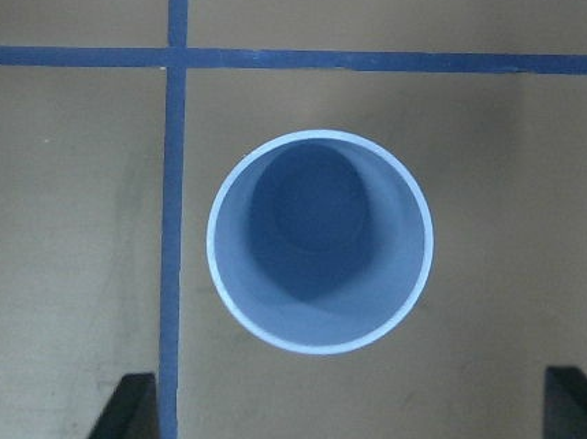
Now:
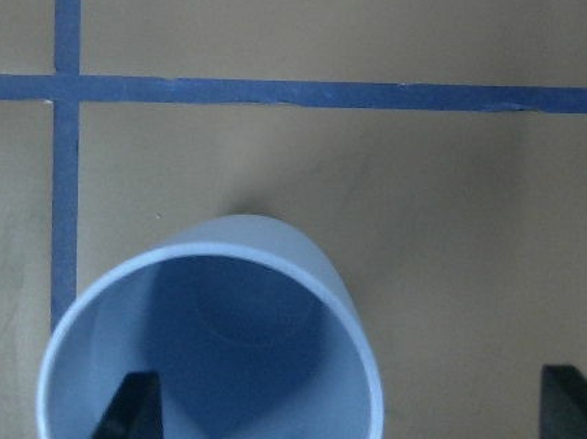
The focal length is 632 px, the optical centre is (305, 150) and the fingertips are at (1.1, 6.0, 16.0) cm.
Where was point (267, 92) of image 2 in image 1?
[328, 59]
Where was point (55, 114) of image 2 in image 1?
[168, 78]
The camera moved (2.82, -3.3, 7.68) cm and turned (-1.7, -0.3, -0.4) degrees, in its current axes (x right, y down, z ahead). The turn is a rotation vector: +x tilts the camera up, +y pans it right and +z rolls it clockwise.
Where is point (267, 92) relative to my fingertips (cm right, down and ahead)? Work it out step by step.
Match in image 1: (328, 59)
Lens distortion: small
Without the rotation = (328, 59) rotated by (1.7, 0.3, 0.4) degrees = (332, 40)
Disparity in x = 332 - 267 = 65 px
Pixels from centre = 332 - 305 = 27 px
Depth = (focal length · move right - pixels from centre · move ahead) / disparity = (632 · 2.82 - 27 · 7.68) / 65 = (1782.24 - 207.36) / 65 = 1574.88 / 65 = 24.2 cm
Right of the camera = (x - centre x) · depth / focal length = (267 - 305) · 24.2 / 632 = -1.5 cm
Down from the camera = (y - centre y) · depth / focal length = (92 - 150) · 24.2 / 632 = -2.2 cm
Offset = (right, down, depth) - fingertips = (-1.5, -2.2, 24.2) - (1.1, 6.0, 16.0) = (-2.6, -8.2, 8.2) cm
Between the fingers? no
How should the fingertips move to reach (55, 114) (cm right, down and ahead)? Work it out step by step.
Match in image 1: (168, 78)
Lens distortion: small
Without the rotation = (168, 78) rotated by (1.7, 0.3, 0.4) degrees = (172, 58)
Disparity in x = 172 - 55 = 117 px
Pixels from centre = 172 - 305 = -133 px
Depth = (focal length · move right - pixels from centre · move ahead) / disparity = (632 · 2.82 - (-133) · 7.68) / 117 = (1782.24 - (-1021.44)) / 117 = 2803.68 / 117 = 24.0 cm
Right of the camera = (x - centre x) · depth / focal length = (55 - 305) · 24.0 / 632 = -9.5 cm
Down from the camera = (y - centre y) · depth / focal length = (114 - 150) · 24.0 / 632 = -1.4 cm
Offset = (right, down, depth) - fingertips = (-9.5, -1.4, 24.0) - (1.1, 6.0, 16.0) = (-10.6, -7.4, 8.0) cm
Between the fingers? no
